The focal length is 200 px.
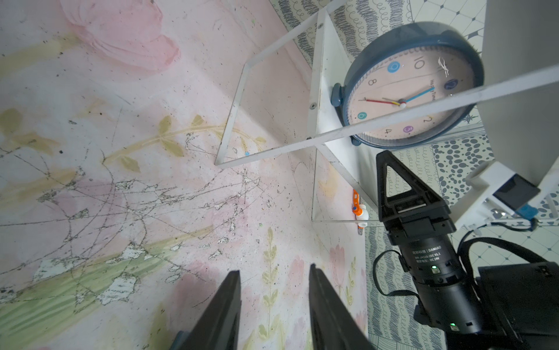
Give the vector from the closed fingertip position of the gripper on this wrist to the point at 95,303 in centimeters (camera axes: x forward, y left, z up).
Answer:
(7.3, 15.6, -5.7)

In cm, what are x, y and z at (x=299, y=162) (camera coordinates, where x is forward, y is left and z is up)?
(46.7, -5.7, 1.7)

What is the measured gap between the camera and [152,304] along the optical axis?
7.88 inches

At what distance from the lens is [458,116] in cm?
20.0

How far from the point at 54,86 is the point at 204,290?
0.244 m

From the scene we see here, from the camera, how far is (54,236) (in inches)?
6.15

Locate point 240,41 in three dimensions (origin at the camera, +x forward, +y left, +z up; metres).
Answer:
(0.368, 0.066, 0.226)

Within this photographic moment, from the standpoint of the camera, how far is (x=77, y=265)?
0.538 ft

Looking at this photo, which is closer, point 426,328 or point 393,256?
point 426,328

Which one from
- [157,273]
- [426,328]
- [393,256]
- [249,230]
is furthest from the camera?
[393,256]

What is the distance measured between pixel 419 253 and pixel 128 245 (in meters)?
0.319

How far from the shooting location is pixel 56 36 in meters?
0.174

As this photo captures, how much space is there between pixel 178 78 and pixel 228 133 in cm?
9.5

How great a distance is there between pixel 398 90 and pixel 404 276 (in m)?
0.746

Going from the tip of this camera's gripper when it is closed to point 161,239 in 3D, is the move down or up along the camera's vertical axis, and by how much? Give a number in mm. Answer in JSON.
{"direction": "down", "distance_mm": 21}

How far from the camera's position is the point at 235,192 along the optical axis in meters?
0.305

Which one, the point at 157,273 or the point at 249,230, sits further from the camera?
the point at 249,230

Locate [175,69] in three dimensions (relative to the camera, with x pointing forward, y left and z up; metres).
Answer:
(0.258, 0.131, 0.124)

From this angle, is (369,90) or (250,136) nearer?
(369,90)

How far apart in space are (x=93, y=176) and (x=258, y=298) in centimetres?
26.3

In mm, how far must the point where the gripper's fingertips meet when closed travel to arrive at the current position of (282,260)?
292

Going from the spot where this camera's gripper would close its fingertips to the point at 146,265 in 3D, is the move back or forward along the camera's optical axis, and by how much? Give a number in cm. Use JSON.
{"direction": "forward", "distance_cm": 10.5}

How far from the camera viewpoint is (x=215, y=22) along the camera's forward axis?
0.325m

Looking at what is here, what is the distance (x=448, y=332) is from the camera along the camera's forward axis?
0.774ft

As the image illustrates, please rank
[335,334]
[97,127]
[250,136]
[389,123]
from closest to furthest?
1. [335,334]
2. [389,123]
3. [97,127]
4. [250,136]

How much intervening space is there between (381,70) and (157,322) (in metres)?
0.325

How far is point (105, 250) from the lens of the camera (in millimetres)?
179
